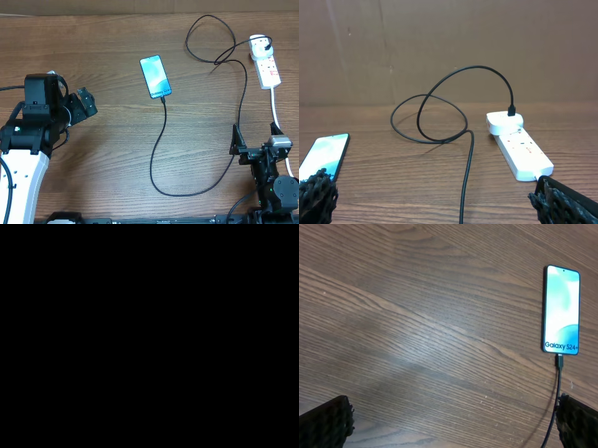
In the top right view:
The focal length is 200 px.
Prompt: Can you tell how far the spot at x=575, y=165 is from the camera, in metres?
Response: 0.371m

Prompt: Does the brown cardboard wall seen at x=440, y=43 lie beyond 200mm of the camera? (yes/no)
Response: yes

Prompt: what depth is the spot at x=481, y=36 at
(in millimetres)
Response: 551mm

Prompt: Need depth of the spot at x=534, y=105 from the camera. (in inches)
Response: 23.5in

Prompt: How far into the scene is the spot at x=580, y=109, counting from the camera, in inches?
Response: 22.3in

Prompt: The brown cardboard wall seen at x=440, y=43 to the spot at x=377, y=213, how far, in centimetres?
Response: 44.2cm

